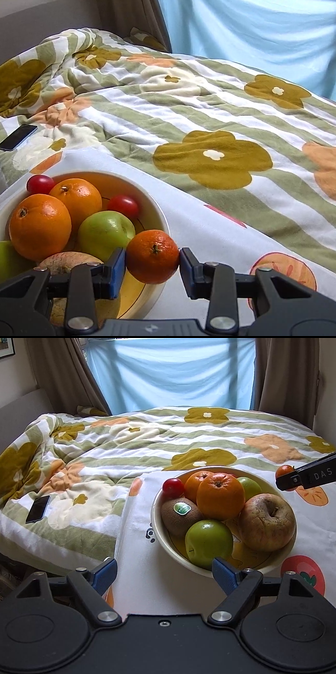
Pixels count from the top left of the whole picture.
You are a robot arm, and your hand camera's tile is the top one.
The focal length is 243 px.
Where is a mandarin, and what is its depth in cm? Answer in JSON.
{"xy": [152, 256], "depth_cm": 13.5}
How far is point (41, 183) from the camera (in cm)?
24.5
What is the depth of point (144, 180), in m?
0.326
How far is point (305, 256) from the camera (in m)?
0.417
